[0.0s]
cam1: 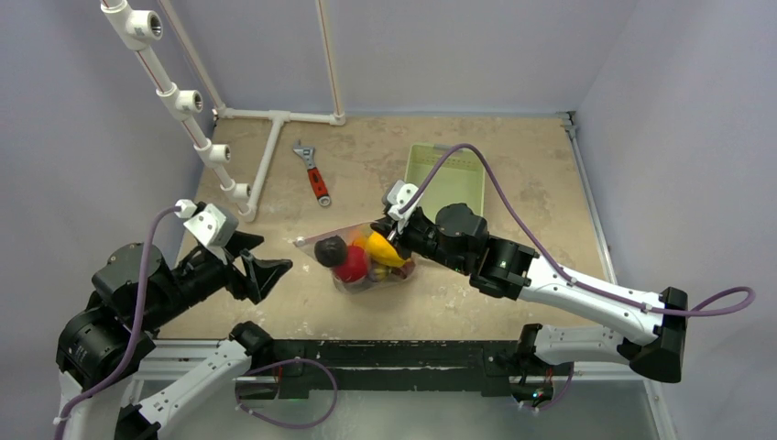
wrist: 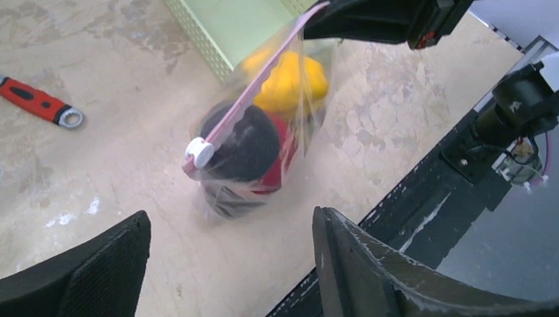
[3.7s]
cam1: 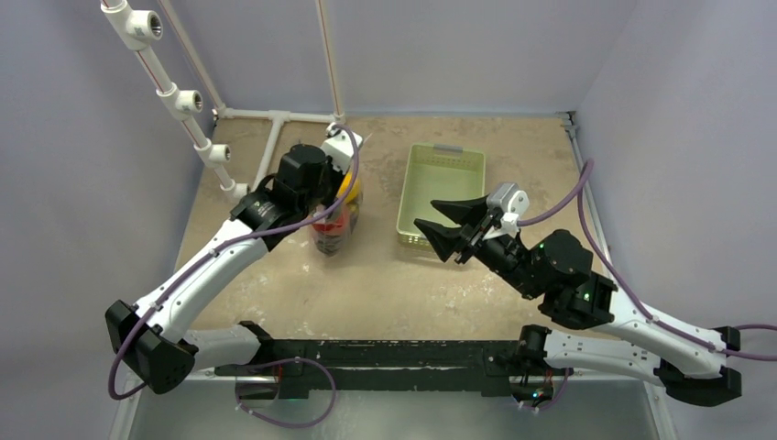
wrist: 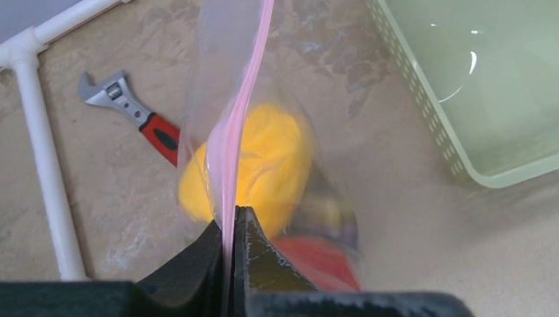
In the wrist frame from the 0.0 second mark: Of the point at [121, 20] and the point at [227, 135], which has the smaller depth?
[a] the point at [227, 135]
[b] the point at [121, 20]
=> [a] the point at [227, 135]
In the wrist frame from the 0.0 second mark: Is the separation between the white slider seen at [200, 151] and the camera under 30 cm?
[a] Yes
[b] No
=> [a] Yes
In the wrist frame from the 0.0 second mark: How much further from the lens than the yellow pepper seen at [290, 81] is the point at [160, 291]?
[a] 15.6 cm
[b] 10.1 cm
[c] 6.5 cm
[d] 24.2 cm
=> [a] 15.6 cm
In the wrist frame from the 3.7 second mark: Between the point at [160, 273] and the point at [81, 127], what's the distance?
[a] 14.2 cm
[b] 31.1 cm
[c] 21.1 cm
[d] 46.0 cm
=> [d] 46.0 cm
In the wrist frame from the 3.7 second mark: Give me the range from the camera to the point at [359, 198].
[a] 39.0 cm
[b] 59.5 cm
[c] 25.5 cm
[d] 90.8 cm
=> [a] 39.0 cm
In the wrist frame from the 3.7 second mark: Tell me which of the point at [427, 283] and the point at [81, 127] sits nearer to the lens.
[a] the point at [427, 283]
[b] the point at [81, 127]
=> [a] the point at [427, 283]
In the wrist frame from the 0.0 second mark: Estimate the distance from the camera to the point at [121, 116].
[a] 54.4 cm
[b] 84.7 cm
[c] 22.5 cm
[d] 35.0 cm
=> [a] 54.4 cm
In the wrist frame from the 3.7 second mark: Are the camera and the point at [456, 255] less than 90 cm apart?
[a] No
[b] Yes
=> [b] Yes
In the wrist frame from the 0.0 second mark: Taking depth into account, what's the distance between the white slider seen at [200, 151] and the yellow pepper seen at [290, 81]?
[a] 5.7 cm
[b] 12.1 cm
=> [b] 12.1 cm
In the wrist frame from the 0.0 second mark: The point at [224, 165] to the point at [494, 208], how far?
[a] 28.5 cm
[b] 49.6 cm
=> [b] 49.6 cm
